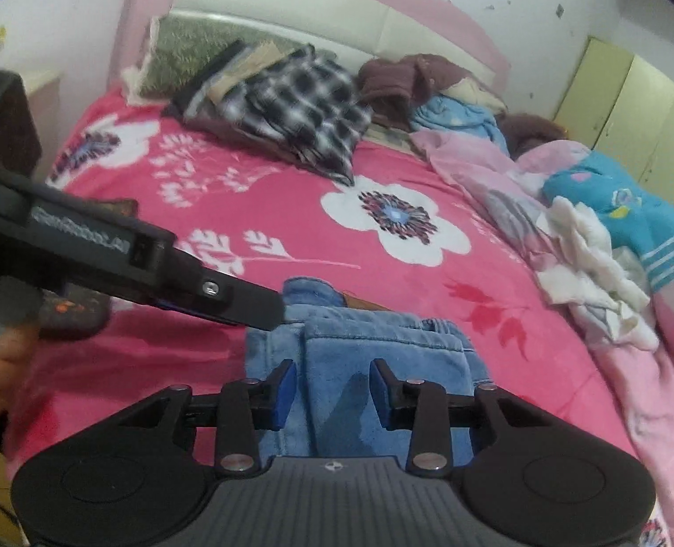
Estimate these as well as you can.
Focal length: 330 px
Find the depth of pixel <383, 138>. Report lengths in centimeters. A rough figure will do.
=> 80 cm
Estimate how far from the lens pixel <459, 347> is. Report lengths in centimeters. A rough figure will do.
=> 20 cm
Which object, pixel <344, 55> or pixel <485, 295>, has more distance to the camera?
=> Pixel <344, 55>
